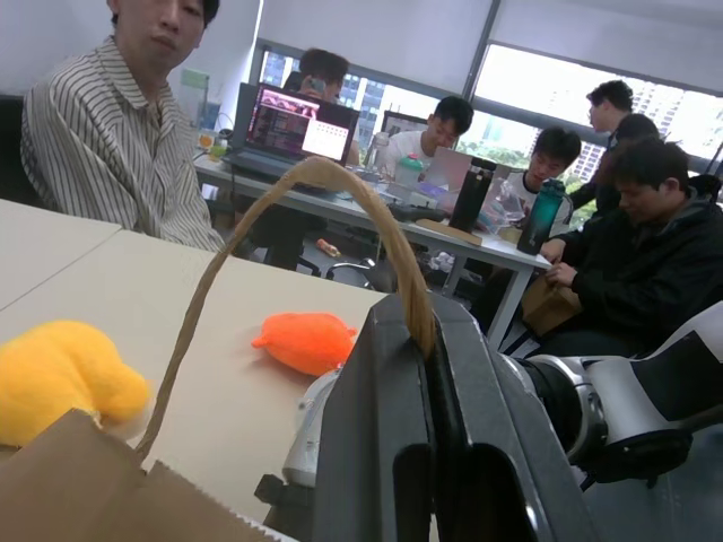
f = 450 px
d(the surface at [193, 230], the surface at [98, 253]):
59.4 cm
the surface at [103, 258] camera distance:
57.8 cm
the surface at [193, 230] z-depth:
116.5 cm
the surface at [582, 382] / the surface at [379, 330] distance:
27.8 cm
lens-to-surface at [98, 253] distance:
58.4 cm
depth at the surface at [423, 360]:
7.0 cm
